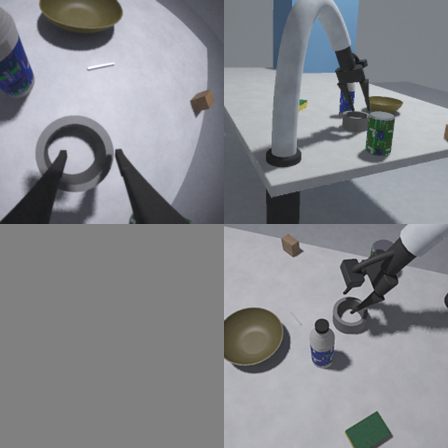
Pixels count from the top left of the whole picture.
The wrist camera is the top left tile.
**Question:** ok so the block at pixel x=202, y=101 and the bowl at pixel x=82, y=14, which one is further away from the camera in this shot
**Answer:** The block.

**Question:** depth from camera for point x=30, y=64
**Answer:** 18.9cm.

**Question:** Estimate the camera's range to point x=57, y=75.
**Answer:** 20.3cm.

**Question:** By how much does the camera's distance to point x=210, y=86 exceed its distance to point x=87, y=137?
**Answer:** 158.4cm.

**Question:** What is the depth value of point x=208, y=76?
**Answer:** 184.1cm.

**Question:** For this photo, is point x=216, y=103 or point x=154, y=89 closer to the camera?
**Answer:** Point x=154, y=89.

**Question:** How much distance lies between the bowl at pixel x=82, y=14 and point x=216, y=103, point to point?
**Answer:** 239.2cm.

